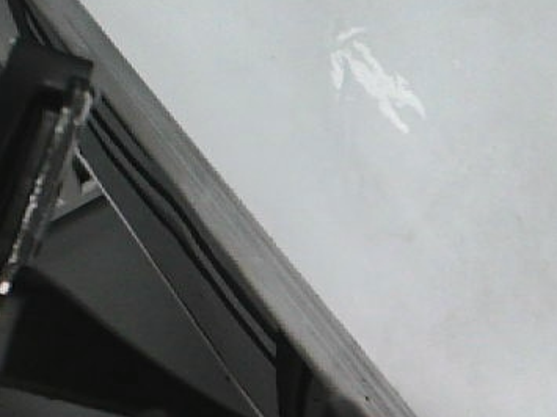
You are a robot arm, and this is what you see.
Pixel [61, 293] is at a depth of 15.2 centimeters.
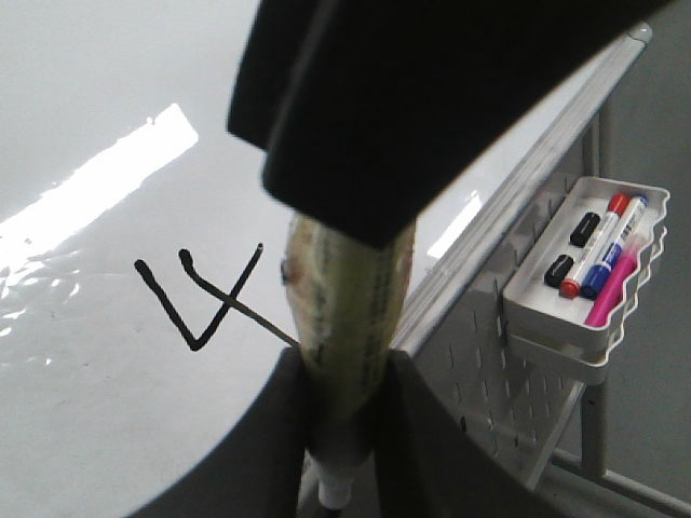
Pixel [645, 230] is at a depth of 50.5 centimeters.
